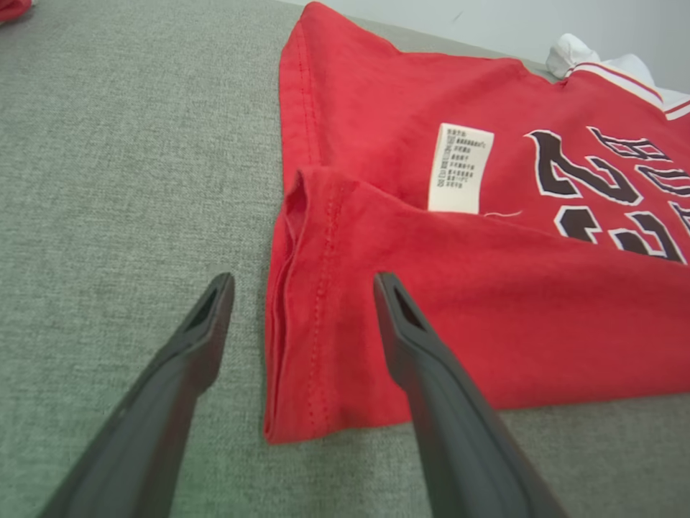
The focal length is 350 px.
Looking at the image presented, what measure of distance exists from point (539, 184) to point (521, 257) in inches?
2.39

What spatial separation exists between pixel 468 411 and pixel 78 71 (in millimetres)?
208

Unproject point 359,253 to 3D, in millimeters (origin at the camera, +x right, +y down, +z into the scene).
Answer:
(4, -2, 120)

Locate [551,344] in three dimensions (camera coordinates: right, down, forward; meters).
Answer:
(0.078, 0.033, 0.139)

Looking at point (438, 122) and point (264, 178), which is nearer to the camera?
point (264, 178)

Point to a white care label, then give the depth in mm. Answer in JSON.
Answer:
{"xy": [459, 170], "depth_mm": 137}

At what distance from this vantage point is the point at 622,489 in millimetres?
118

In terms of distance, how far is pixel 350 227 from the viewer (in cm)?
11.9

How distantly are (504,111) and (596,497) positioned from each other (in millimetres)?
202

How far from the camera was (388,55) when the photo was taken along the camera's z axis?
0.231 metres

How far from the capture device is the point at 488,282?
13.7 centimetres

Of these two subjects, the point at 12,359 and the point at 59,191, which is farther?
the point at 59,191

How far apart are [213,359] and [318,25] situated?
0.201m

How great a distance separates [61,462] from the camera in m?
0.074

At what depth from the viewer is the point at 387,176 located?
0.153m

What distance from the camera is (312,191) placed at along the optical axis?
110 millimetres

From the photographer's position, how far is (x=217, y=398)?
93 millimetres

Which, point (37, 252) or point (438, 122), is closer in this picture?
point (37, 252)
